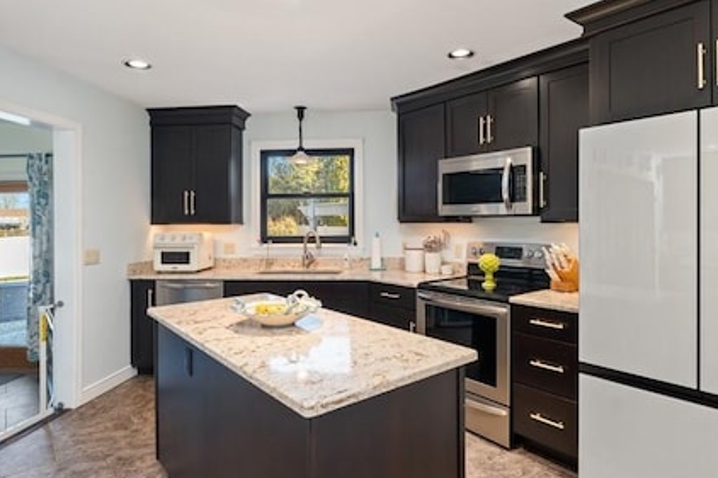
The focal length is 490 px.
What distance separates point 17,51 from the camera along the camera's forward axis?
3064 millimetres

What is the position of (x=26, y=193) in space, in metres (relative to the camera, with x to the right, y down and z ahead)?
(-3.16, -0.44, 4.68)

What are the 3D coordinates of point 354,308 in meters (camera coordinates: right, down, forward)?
(-0.04, 0.59, 4.15)

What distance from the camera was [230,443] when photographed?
6.06 ft

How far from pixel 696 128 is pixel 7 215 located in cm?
545

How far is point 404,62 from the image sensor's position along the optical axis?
128 inches

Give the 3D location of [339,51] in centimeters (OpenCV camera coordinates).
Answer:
(-12, -116, 304)

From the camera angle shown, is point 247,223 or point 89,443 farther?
point 247,223

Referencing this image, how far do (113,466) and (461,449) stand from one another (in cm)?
211

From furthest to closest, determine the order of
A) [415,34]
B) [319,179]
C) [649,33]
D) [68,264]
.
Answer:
[319,179]
[68,264]
[415,34]
[649,33]

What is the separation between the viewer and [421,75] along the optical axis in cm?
357

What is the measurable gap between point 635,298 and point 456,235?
215cm

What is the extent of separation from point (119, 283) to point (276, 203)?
5.19 ft

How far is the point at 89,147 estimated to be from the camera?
150 inches

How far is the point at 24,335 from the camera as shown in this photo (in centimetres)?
475

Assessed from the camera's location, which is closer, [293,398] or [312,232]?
[293,398]

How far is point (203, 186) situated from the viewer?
4.55 metres

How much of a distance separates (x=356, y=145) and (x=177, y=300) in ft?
7.10

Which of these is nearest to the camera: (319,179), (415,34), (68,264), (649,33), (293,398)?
(293,398)

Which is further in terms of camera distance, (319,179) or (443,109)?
(319,179)

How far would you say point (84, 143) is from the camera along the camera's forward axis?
12.3 ft

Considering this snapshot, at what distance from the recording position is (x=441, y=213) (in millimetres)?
3861

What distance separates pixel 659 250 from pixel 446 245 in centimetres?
231
